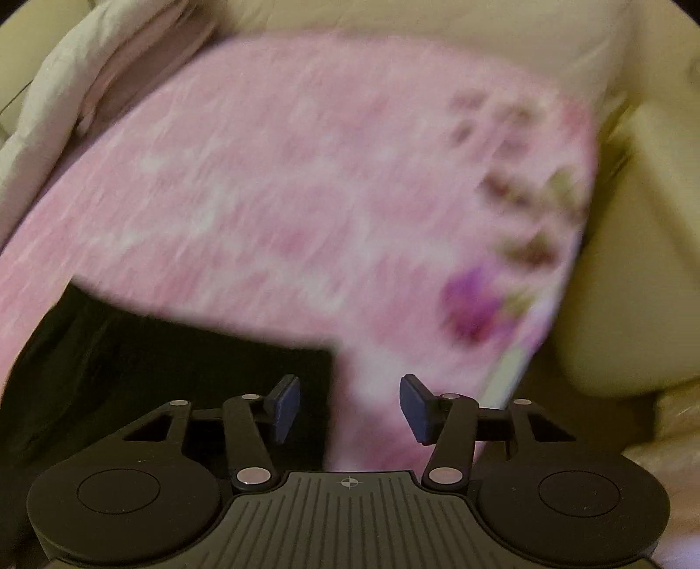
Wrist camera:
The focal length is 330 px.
Does the point at 502,154 appear deeper in the image than the point at 262,318? Write 1 for yes and 0 for no.
1
Pick the farther one: the point at 350,247 or the dark slab at 175,363.
point at 350,247
The point at 428,498 — depth? I need it in inches. Digits only.
2.0
At what distance from the camera does the point at 259,251 appear? I need it in inches. Digits only.
10.0
From the camera, how far is the point at 460,205? I need it in inches. Digits only.
9.6
Could you estimate how far the point at 134,266 is from the camera? I need it in inches. Digits only.
11.1
Checking: how far is the point at 460,205 from the dark slab at 175,363? I need it in inches. Digits only.
9.7
